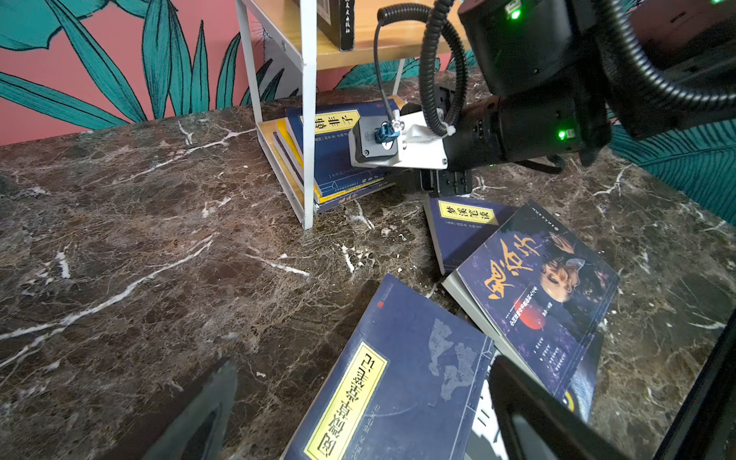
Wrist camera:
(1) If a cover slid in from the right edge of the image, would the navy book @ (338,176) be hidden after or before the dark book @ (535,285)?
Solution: After.
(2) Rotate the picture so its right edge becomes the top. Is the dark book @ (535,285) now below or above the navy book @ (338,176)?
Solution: Above.
